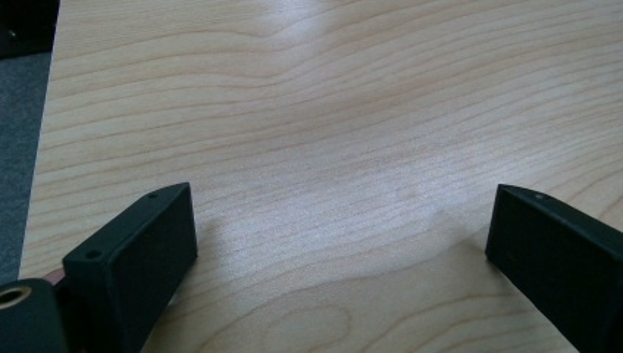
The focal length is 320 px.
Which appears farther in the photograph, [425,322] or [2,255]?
[2,255]

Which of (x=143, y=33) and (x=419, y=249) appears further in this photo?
(x=143, y=33)

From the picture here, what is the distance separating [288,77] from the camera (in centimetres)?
13.1

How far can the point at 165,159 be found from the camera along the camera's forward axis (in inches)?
4.46

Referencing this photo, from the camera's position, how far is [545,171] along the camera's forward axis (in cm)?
11.0

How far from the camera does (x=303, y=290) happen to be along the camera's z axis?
0.304 ft

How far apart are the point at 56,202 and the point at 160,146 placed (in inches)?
1.48

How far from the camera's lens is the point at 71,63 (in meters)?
0.135

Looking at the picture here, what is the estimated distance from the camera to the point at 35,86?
99.8 cm

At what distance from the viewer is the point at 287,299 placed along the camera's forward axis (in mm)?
91

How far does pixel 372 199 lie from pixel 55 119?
0.405 feet

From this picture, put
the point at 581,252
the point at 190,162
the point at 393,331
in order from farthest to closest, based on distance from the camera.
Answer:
1. the point at 190,162
2. the point at 393,331
3. the point at 581,252

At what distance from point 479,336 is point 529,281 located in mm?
24

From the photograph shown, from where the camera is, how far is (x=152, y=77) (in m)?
0.131

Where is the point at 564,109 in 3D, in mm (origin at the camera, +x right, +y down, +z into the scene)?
(98, -26, 122)

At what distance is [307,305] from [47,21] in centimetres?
150.1

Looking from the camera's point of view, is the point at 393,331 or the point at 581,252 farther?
the point at 393,331

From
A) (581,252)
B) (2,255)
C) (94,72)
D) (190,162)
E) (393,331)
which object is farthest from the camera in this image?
(2,255)

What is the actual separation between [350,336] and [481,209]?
5.8 cm

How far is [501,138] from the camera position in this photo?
116mm

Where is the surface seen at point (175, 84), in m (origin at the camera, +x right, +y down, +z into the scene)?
(-0.055, -0.037, 0.129)

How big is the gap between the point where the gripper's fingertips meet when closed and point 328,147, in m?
0.018

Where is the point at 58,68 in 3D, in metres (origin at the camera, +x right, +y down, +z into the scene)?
(-0.108, -0.046, 0.134)

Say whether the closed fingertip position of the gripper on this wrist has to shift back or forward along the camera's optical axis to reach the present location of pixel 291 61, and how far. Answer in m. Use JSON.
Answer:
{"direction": "forward", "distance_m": 0.021}

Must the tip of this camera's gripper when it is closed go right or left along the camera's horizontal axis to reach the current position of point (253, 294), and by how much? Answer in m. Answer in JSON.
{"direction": "left", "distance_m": 0.026}

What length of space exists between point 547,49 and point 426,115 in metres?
0.069

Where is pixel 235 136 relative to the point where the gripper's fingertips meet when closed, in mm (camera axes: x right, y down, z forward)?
(-38, -22, 4)
